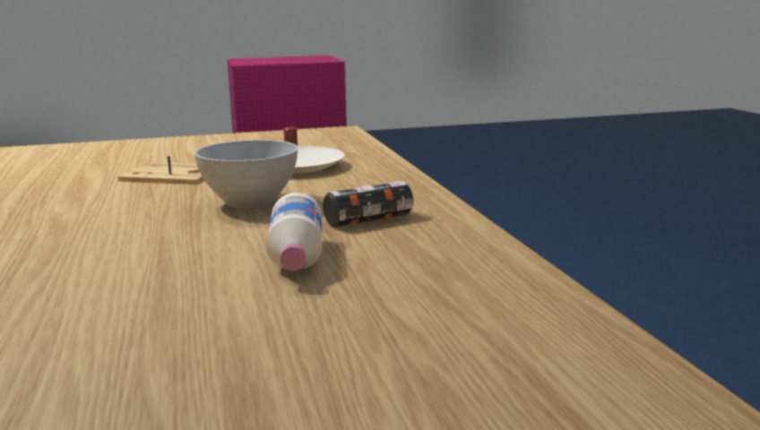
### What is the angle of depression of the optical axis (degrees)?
17

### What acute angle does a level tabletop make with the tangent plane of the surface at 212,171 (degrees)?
76

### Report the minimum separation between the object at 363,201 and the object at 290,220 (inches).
1.6

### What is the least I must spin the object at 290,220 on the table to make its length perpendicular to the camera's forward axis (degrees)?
85

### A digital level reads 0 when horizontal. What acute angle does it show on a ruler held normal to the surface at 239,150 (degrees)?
10

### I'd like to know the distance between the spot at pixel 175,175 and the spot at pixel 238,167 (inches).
12.4

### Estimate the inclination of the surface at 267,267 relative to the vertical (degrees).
90

